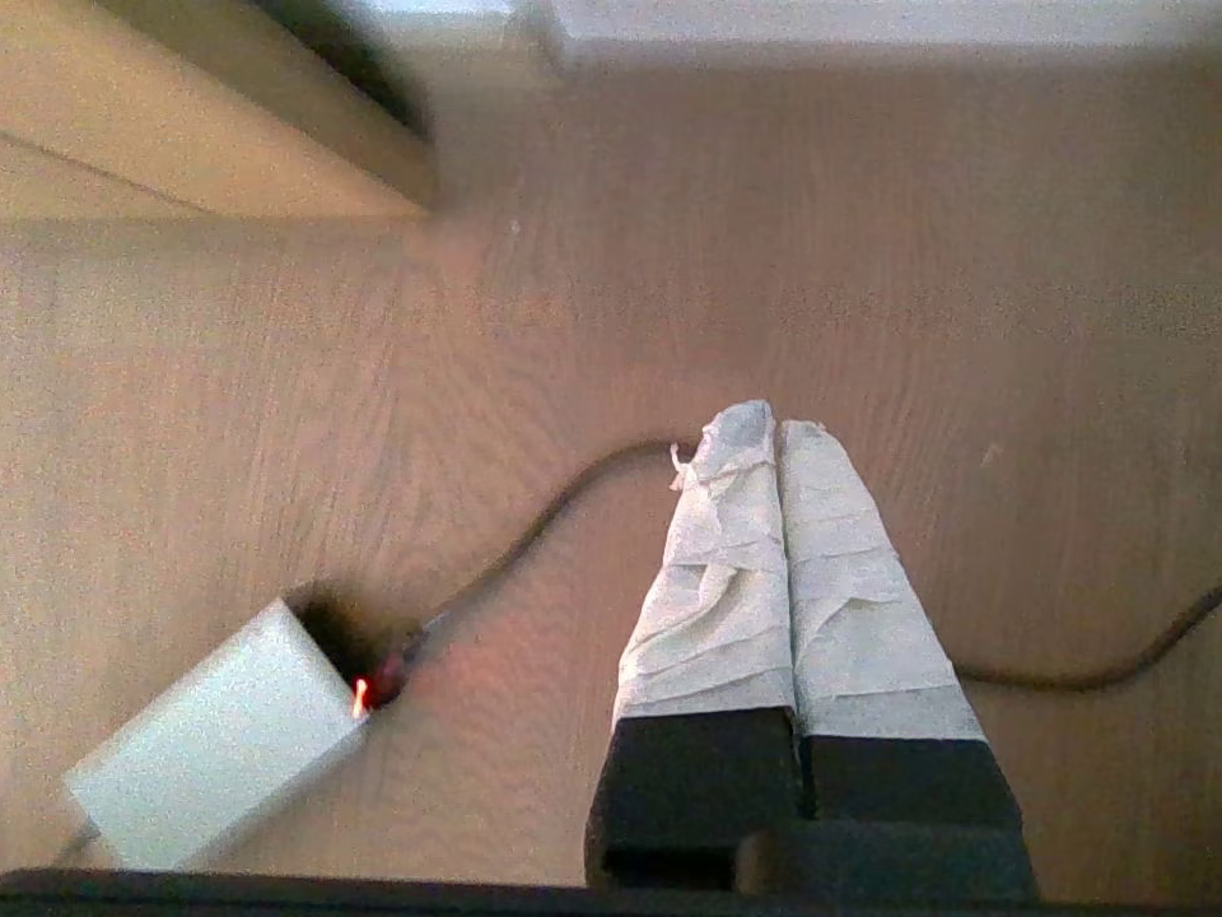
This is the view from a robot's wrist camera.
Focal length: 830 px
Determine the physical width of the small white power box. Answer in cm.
11.0 centimeters
